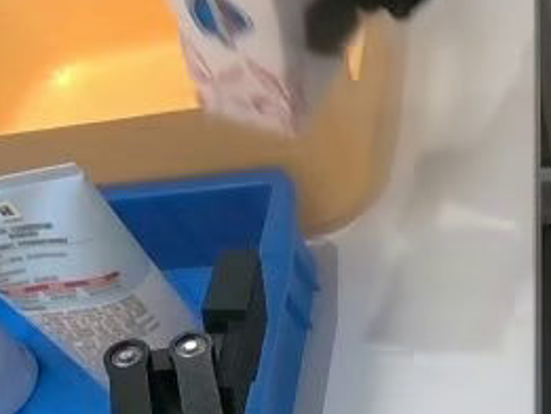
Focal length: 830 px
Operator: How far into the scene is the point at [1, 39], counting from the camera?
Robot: Roughly 69.4 centimeters
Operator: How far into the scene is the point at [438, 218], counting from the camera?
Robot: Roughly 52.2 centimeters
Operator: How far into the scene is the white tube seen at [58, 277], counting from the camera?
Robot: Roughly 35.5 centimeters
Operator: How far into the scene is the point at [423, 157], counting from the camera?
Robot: Roughly 56.2 centimeters
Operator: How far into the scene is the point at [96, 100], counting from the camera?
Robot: Roughly 69.3 centimeters
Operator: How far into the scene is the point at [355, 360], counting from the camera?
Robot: Roughly 47.2 centimeters
